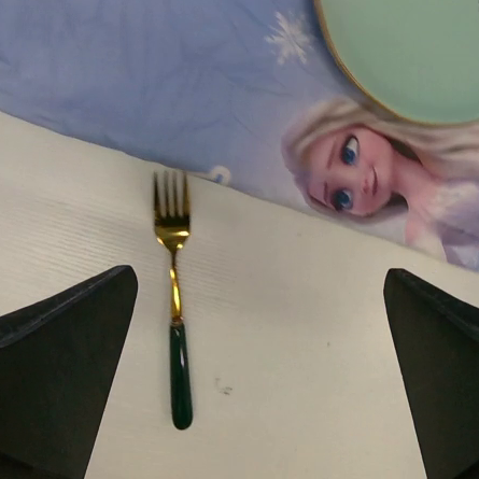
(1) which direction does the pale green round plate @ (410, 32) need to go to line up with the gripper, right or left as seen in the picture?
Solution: left
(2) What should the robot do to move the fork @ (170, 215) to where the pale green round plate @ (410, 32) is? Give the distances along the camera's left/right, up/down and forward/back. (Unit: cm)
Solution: 16.2 centimeters to the right, 12.6 centimeters up, 0.8 centimeters forward
